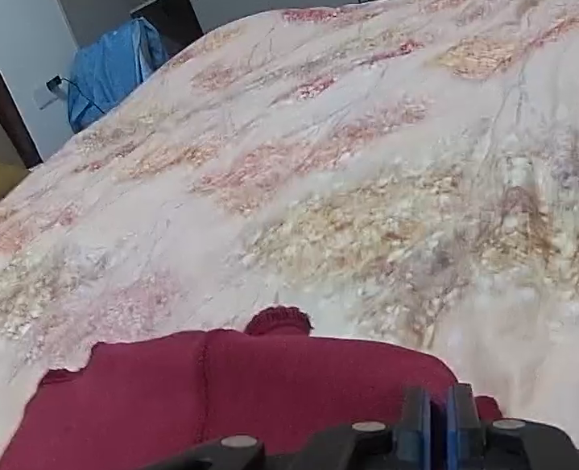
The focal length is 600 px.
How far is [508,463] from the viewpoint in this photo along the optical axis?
9.1cm

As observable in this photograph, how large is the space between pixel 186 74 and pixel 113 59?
132.0 centimetres

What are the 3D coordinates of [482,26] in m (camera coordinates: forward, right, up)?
(0.720, 0.241, 0.276)

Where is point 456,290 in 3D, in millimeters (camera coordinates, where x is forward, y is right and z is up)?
(283, 81, -27)

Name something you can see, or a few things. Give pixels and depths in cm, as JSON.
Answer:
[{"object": "blue garment", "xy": [112, 75], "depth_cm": 259.8}]

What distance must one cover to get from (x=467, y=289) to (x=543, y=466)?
0.206m

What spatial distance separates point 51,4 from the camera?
8.654 ft

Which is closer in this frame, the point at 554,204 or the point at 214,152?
the point at 554,204

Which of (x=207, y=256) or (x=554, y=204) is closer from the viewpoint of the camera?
(x=554, y=204)

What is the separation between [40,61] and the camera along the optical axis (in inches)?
100.98

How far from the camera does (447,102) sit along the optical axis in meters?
0.517

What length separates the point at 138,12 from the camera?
10.074 feet

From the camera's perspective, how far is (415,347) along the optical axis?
0.261 metres

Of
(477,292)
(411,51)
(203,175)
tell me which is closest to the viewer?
(477,292)

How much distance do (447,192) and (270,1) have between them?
8.522ft

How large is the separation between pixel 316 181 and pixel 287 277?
0.462 feet

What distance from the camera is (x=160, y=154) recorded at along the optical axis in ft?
3.019

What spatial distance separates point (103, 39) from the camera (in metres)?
2.644
